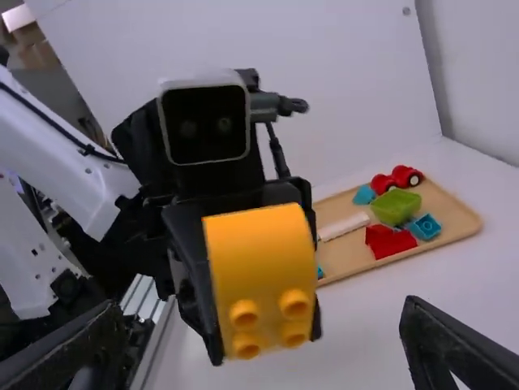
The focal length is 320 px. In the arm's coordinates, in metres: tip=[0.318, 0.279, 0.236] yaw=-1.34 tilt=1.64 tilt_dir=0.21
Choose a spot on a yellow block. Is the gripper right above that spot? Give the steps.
Yellow block: pixel (260, 248)
Going straight down, the gripper lands at: (262, 315)
Error right in the picture ≈ 0.006 m
Error up in the picture ≈ 0.006 m
Picture right, in the arm's axes = (cos(yaw), sin(yaw)) = (cos(-1.34), sin(-1.34)) = (0.229, -0.973)
Picture up, in the arm's axes = (-sin(yaw), cos(yaw)) = (0.973, 0.229)
Move = error right * picture right + error up * picture up = 0.006 * (0.229, -0.973) + 0.006 * (0.973, 0.229) = (0.007, -0.004) m
New position = tip + move = (0.318, 0.279) + (0.007, -0.004) = (0.325, 0.275) m
Distance to move = sqrt(0.007^2 + (-0.004)^2) = 0.008 m
Lined up (within 0.02 m)? 0.008 < 0.02, so yes
